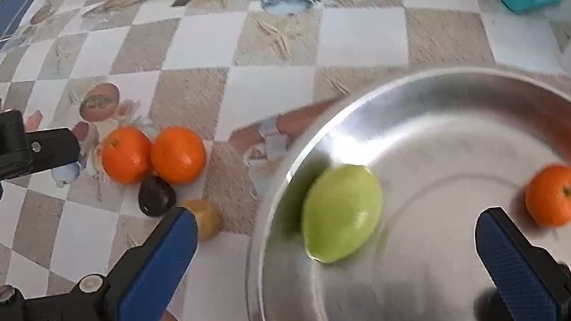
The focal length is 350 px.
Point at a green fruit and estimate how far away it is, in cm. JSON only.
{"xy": [343, 214], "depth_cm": 16.0}
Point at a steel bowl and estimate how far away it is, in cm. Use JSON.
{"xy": [449, 109], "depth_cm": 20.7}
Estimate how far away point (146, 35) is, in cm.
29.1
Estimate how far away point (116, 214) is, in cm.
20.5
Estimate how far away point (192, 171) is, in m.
0.20
